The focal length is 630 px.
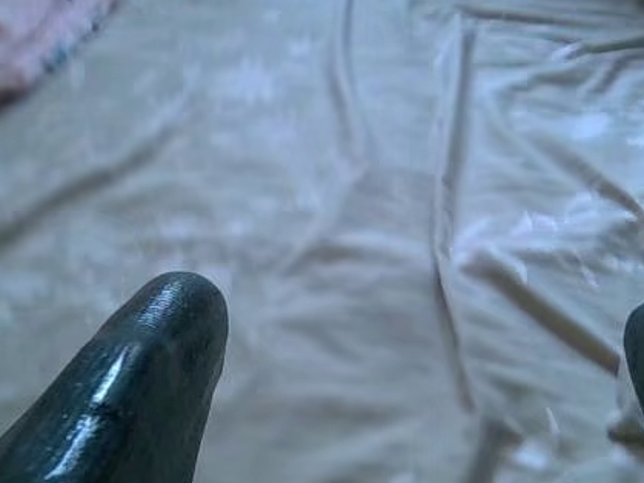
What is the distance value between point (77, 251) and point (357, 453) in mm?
304

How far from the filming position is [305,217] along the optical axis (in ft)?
1.775

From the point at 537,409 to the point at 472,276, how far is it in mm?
122

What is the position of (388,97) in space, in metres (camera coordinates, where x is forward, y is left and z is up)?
(0.674, -0.072, 0.154)

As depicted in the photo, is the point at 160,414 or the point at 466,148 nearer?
the point at 160,414

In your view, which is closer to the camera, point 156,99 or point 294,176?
point 294,176

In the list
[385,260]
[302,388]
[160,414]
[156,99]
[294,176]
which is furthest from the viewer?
[156,99]

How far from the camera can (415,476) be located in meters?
0.358

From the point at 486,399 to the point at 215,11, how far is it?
66.0cm

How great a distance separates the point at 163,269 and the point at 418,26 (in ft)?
1.534

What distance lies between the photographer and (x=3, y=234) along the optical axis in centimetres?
56.1

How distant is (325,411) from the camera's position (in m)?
0.399

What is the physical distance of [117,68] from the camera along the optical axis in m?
0.760

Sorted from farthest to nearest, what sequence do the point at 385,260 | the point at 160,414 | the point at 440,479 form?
the point at 385,260
the point at 440,479
the point at 160,414

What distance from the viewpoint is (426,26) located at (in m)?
0.780

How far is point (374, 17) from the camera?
31.82 inches

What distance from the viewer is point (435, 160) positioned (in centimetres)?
58.6

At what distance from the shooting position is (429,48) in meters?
0.744

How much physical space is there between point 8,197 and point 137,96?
186 millimetres

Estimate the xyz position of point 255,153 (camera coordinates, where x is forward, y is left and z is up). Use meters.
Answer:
(0.619, 0.063, 0.085)

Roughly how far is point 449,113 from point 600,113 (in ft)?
0.522

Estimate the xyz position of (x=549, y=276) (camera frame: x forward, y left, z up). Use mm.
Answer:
(462, -175, -27)

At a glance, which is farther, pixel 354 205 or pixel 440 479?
pixel 354 205
